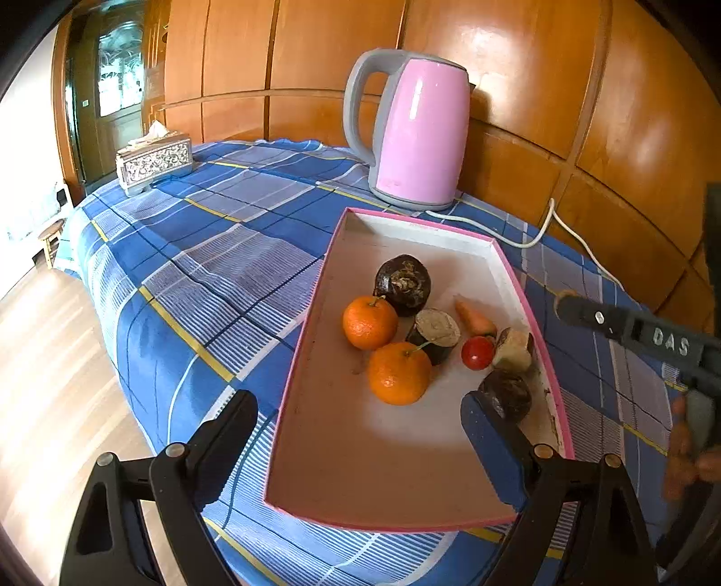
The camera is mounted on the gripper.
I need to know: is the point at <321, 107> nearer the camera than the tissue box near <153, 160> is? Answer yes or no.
no
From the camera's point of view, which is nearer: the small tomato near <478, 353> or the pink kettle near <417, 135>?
The small tomato is the nearer one.
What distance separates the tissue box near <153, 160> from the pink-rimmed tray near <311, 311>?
Straight line: 52.4 centimetres.
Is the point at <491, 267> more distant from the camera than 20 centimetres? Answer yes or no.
yes
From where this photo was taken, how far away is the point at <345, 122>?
31.9 centimetres, roughly.
